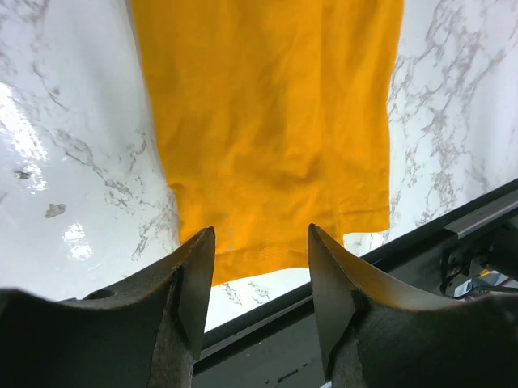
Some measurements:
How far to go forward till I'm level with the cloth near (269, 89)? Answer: 3.7 in
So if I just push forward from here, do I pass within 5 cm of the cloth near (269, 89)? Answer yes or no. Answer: Yes
